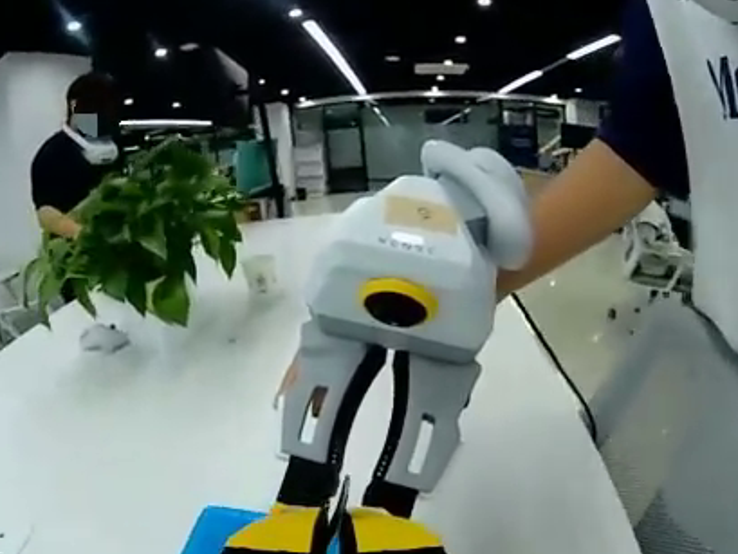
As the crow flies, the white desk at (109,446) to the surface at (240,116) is 182.5cm.
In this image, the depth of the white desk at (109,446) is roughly 34.2cm.
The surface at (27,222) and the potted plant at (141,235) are 295.6cm apart.
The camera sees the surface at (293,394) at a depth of 16.5cm.
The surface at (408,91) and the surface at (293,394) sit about 642.5cm from each other.
